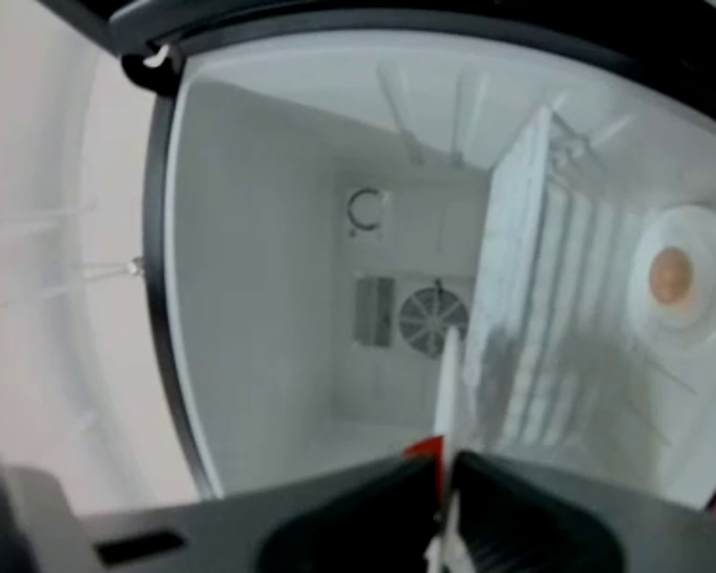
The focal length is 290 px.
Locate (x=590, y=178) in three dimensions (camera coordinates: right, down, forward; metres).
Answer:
(0.202, -0.106, 0.199)

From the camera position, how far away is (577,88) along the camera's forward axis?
9.6cm

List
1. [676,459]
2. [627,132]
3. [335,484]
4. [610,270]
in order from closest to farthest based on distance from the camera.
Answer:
1. [335,484]
2. [627,132]
3. [676,459]
4. [610,270]

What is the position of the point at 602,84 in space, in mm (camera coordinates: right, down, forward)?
(101, -97, 86)

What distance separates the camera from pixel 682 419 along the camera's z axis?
0.446 feet

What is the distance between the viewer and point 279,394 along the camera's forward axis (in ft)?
0.88

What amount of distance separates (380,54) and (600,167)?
0.19 meters

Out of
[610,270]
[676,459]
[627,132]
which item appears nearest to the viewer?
[627,132]

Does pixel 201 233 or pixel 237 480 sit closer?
pixel 201 233

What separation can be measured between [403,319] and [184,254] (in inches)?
9.31

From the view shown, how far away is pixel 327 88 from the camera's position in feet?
0.51

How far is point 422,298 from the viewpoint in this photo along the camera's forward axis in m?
0.32

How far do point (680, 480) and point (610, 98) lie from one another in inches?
12.54

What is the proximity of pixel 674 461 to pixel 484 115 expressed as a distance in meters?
0.34

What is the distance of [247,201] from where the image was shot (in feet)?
0.67

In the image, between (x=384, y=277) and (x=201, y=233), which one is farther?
(x=384, y=277)

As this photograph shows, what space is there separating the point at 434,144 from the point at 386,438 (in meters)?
0.34

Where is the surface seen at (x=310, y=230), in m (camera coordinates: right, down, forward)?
(-0.049, -0.056, 0.297)

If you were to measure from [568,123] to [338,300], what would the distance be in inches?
11.52

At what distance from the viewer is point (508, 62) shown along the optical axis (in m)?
0.10

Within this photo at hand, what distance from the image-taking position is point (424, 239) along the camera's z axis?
316 mm

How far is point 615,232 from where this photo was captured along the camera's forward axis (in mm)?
248

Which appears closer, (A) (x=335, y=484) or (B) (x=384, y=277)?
(A) (x=335, y=484)
